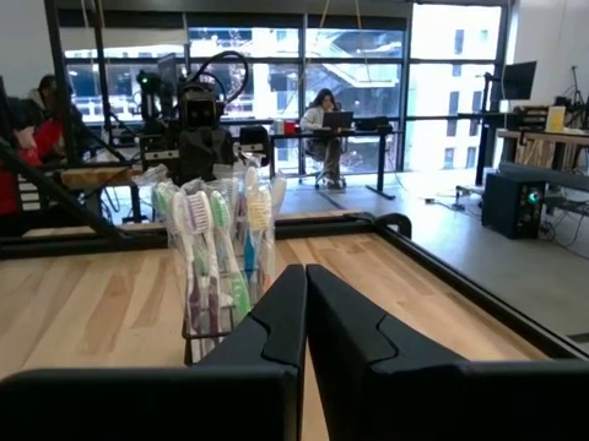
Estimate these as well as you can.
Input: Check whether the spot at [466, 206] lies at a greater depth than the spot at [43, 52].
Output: yep
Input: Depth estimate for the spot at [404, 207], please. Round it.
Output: Approximately 390 cm.
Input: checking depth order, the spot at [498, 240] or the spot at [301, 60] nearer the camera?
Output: The closer one is the spot at [498, 240].
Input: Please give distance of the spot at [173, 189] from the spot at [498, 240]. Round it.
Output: roughly 321 cm
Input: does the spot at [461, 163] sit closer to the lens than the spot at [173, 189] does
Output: nope
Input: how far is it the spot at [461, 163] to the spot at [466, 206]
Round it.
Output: The distance is about 147 cm.
